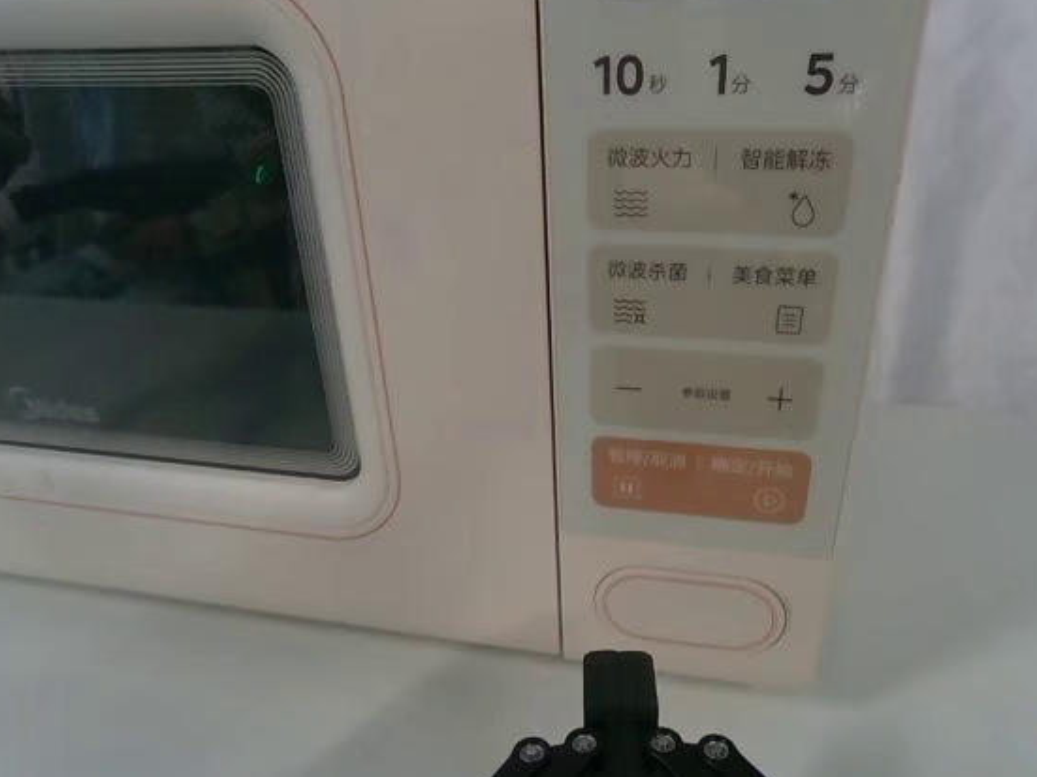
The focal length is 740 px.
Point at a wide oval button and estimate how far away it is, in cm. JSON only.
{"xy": [693, 612], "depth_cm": 22.5}
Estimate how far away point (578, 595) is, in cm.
23.1
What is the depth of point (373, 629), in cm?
27.5
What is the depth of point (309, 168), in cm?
18.8
